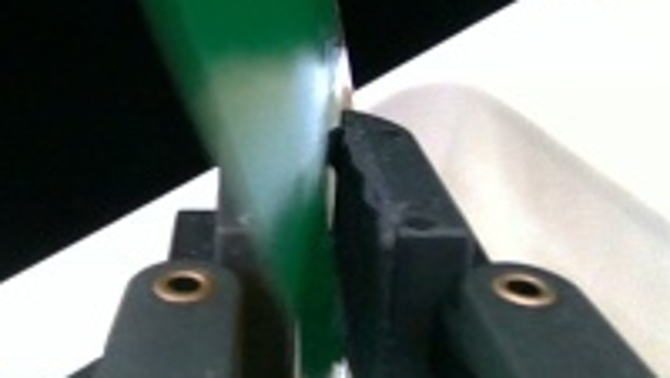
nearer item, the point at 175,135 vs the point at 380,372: the point at 380,372
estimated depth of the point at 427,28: 1.132 m
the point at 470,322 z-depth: 0.070 m
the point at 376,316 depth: 0.080 m
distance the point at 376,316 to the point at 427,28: 1.093 m
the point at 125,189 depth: 1.017 m
